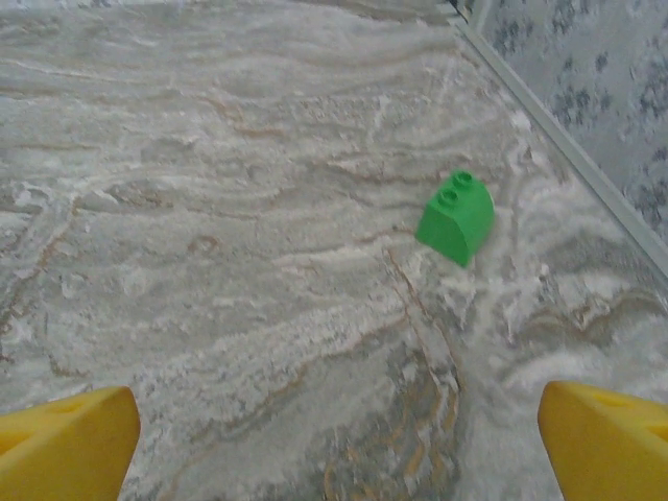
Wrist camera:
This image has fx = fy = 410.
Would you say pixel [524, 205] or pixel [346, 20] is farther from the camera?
pixel [346, 20]
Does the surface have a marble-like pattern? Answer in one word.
Yes
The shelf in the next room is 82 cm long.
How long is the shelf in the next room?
82 cm
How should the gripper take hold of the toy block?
Grip it gently by opposite sides
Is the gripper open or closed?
It is open
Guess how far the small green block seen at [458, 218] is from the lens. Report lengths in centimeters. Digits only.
19.5
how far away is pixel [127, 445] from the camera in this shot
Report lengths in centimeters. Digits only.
9.0
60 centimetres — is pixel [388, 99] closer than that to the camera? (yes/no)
Yes.
